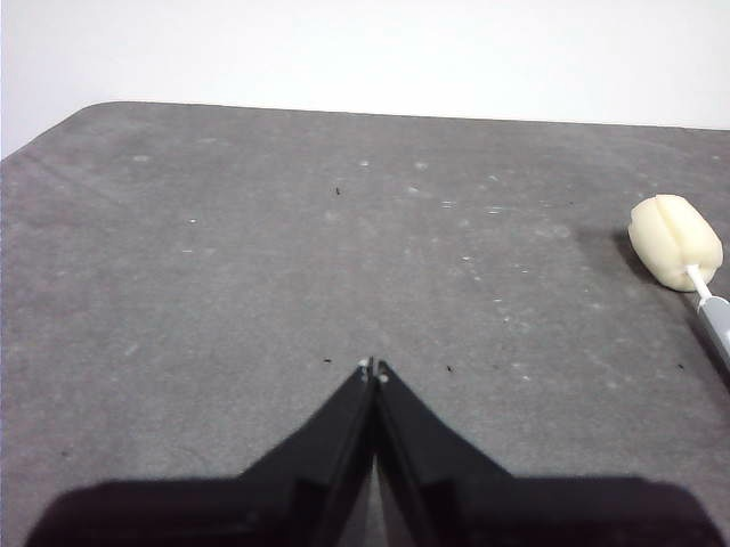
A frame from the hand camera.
**depth from camera for the spot at pixel <327, 173>
Use cm.**
53.8

**Ranking the spot at pixel <663, 454> and the spot at pixel <66, 325> by distance from the camera, which comes out farther?**
spot at pixel <66, 325>

**I'd like the distance from the camera to the spot at pixel <670, 187>. Use cm.**
56.4

**Please report the distance between the lens and the spot at pixel <191, 120>. Use cm.**
65.5

